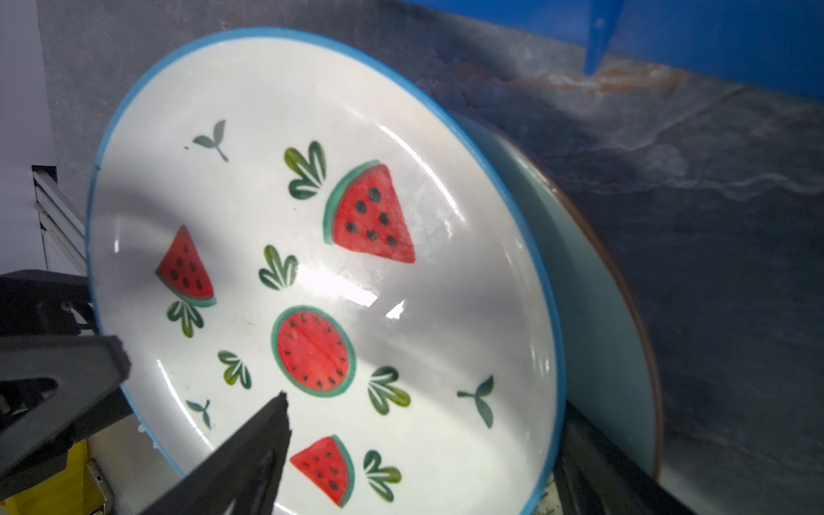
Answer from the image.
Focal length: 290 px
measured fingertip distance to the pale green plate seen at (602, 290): 6.6 centimetres.
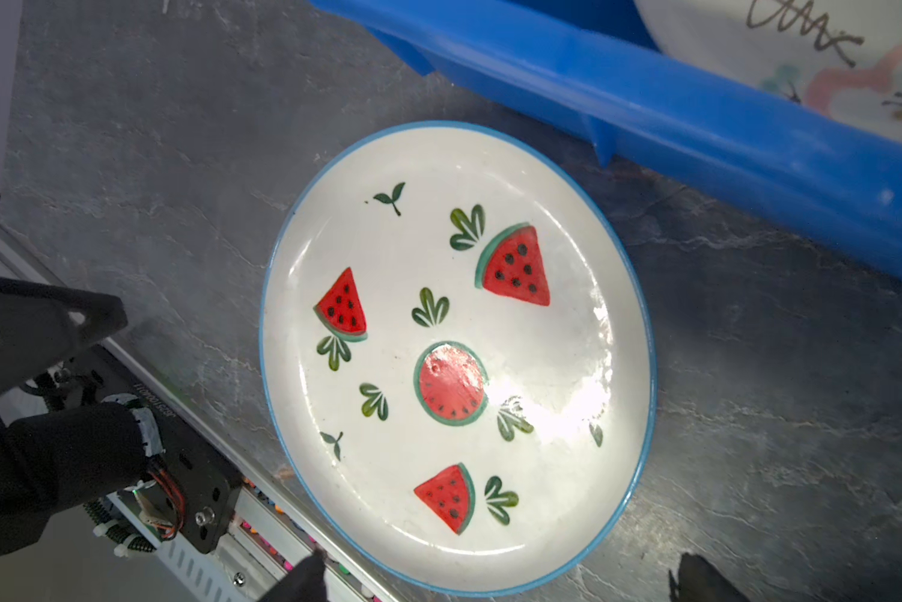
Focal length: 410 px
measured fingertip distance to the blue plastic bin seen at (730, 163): 10.3 centimetres.
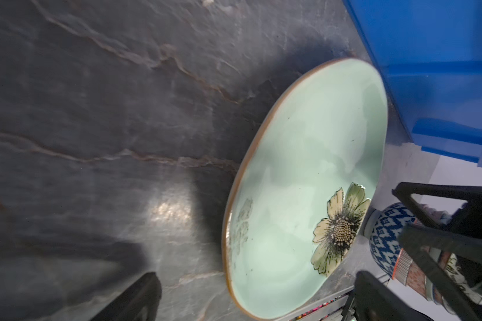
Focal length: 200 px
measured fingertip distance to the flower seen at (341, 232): 15.8 centimetres.
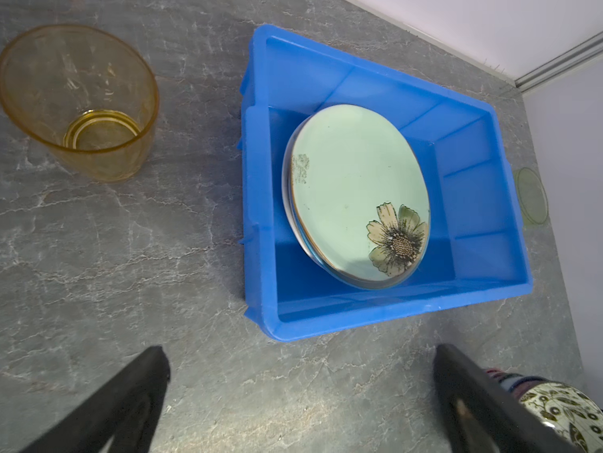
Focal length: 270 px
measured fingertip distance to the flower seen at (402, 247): 27.0 centimetres.
